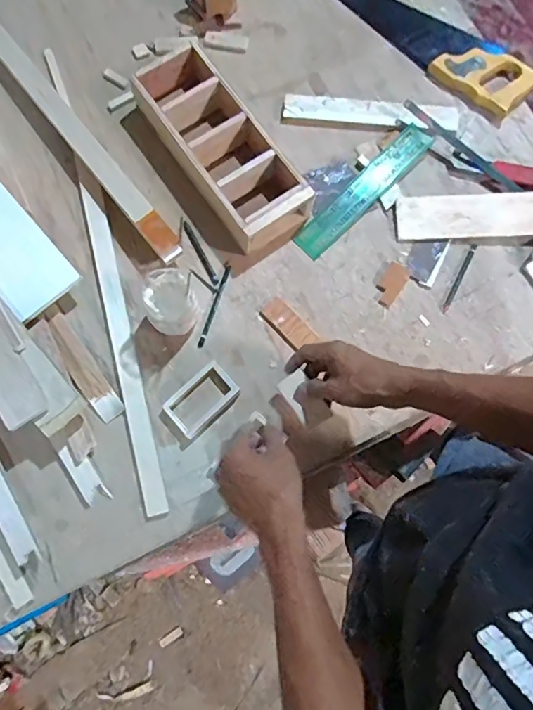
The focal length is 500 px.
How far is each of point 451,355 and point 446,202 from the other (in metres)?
0.220

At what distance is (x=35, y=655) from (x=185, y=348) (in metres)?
1.053

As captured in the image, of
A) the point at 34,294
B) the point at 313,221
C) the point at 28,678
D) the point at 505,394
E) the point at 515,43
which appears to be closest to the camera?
the point at 505,394

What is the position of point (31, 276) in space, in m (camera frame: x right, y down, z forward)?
(-0.294, -0.098, 0.620)

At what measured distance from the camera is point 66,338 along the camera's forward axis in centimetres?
65.9

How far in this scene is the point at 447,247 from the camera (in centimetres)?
71.2

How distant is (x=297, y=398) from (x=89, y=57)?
0.625 meters

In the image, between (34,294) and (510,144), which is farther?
(510,144)

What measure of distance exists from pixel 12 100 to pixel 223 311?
18.14 inches

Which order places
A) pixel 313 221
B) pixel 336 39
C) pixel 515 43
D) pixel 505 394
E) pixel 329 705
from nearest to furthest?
1. pixel 329 705
2. pixel 505 394
3. pixel 313 221
4. pixel 336 39
5. pixel 515 43

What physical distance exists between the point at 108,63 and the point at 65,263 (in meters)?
0.356

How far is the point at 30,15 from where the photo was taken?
0.775 meters

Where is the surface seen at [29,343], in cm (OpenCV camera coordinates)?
(-28.5, -1.4, 59.7)

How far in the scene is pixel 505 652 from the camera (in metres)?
0.241

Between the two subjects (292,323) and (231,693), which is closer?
(292,323)

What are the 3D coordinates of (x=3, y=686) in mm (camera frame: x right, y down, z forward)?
(-633, 797, 1191)

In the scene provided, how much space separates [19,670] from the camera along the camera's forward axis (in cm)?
121.4

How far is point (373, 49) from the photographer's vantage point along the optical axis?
2.591 feet

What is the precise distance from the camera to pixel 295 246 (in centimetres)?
70.5

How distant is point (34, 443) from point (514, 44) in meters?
1.752

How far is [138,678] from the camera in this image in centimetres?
123.6

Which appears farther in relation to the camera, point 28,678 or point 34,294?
point 28,678

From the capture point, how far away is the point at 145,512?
0.615 m
